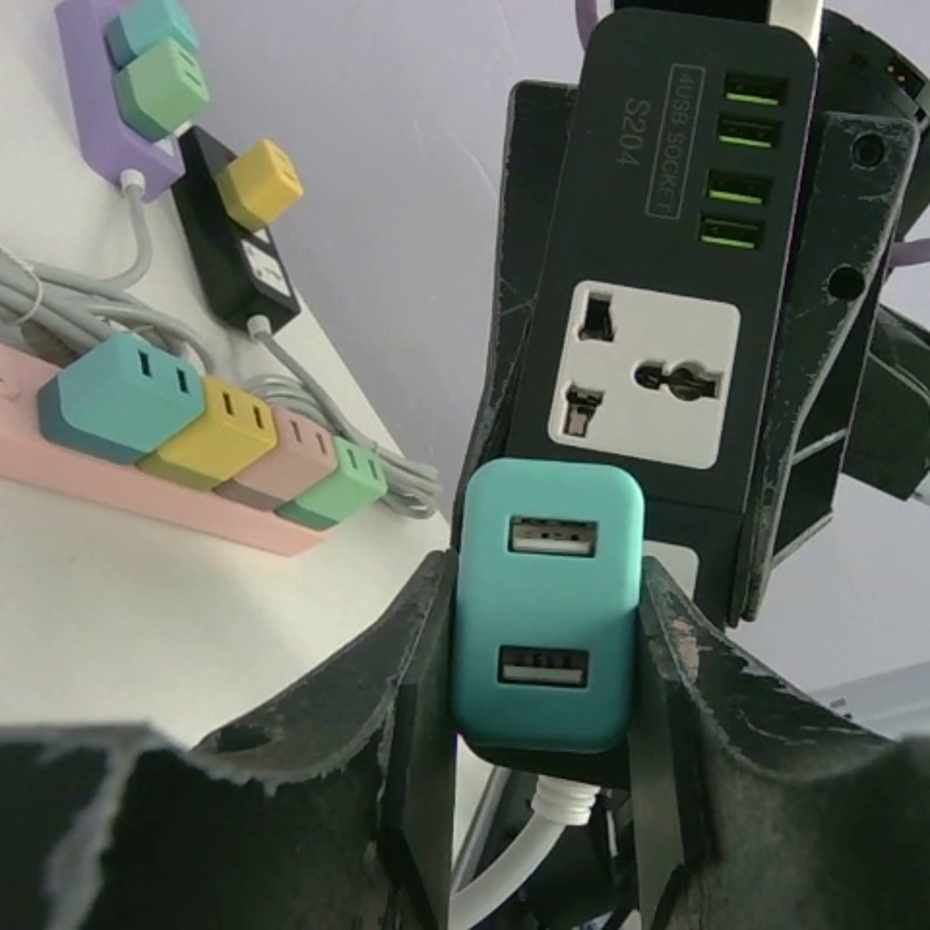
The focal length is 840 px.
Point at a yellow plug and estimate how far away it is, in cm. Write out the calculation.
Pixel: (229, 436)
Endpoints: (183, 483), (251, 396)
Size in the image = √((251 - 183)² + (483 - 396)²) = 110 px
Physical size ≈ 4.9 cm
Distance from the camera = focal length · physical size / size in the image = 840 · 4.9 / 110 = 37.4 cm
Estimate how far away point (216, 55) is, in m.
0.704
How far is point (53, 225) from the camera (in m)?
0.429
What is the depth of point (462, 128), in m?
0.693
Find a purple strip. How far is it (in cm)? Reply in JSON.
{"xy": [115, 150], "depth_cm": 48.5}
